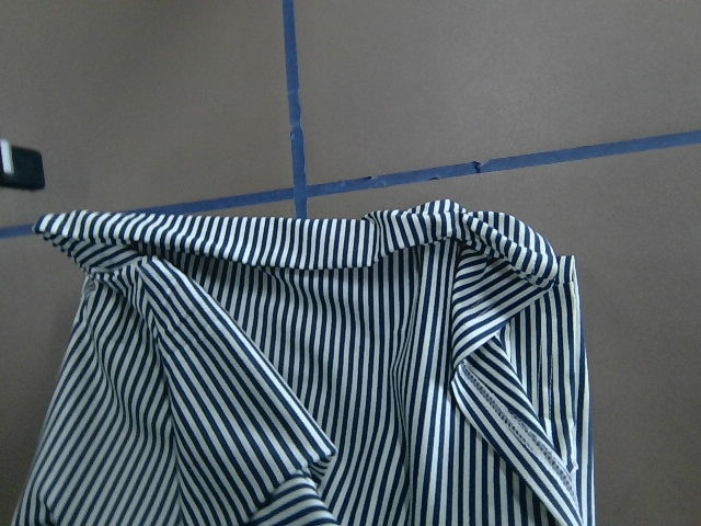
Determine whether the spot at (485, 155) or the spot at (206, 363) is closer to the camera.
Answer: spot at (206, 363)
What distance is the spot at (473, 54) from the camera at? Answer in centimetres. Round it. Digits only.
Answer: 40
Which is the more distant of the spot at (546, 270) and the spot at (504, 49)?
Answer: spot at (504, 49)
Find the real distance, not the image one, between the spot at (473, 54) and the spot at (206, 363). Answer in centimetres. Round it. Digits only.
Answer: 30
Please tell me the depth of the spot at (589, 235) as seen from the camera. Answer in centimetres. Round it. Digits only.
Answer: 33
